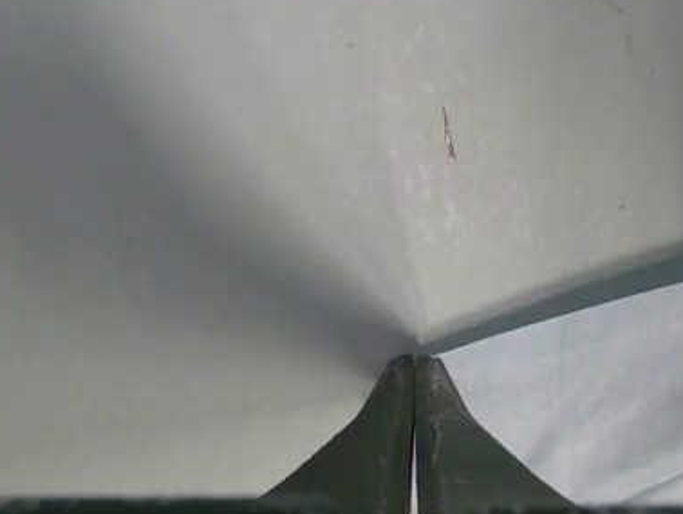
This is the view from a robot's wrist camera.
The surface at (174, 209) lies at a distance from the surface at (235, 230) of about 11 mm.
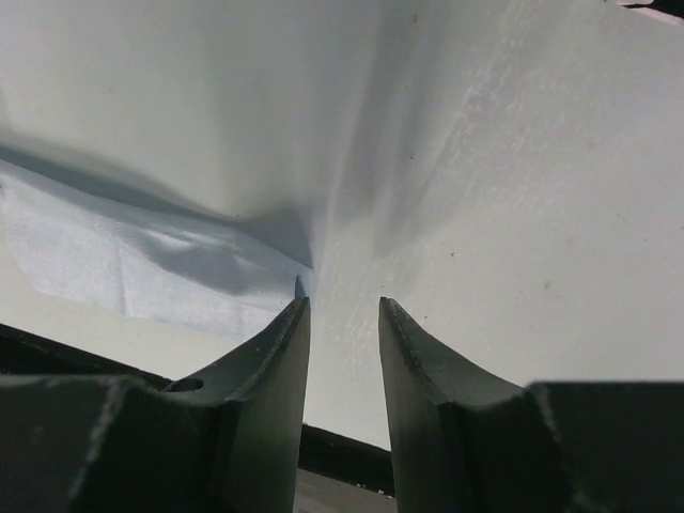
The surface at (434, 50) lies at a distance from the surface at (285, 196) of about 70 mm.
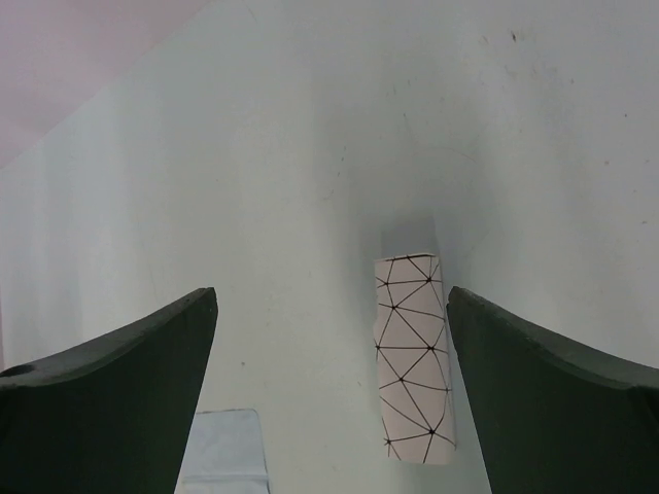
The surface at (336, 332) lies at a distance from the surface at (57, 339) of about 524 mm.
